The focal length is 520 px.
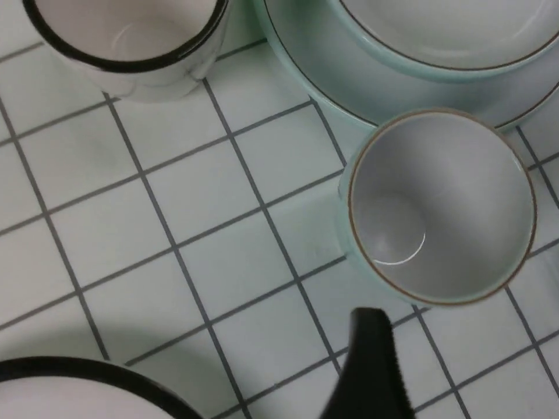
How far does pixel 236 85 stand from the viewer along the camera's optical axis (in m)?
0.270

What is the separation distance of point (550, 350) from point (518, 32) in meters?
0.159

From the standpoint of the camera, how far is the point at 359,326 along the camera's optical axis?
10.7cm

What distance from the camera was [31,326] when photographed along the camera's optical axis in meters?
0.244

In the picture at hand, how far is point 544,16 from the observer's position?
0.246 metres

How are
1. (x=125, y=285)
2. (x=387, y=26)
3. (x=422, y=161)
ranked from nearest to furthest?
1. (x=422, y=161)
2. (x=125, y=285)
3. (x=387, y=26)

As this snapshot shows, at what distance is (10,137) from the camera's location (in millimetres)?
256

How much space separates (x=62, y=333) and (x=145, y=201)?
0.071 meters

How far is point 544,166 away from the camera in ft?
0.918

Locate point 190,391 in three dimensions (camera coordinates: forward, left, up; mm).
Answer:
(245, 41, -85)

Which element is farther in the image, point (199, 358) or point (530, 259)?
point (530, 259)

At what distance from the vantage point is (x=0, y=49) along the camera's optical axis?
26.2 centimetres

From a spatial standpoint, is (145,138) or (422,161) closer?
(422,161)

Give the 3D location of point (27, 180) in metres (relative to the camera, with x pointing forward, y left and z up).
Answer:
(0.254, 0.119, 0.014)

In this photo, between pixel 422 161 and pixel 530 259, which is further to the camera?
pixel 530 259

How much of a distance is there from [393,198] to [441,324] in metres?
0.068

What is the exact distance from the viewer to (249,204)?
26.1 centimetres

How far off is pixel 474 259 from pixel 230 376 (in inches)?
4.83

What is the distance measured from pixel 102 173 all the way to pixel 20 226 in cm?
4.4

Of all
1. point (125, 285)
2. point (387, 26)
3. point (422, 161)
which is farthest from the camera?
point (387, 26)

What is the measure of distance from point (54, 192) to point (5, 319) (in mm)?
62

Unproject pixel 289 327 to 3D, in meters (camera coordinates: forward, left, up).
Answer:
(0.254, -0.005, -0.057)

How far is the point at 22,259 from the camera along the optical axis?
24.8 centimetres
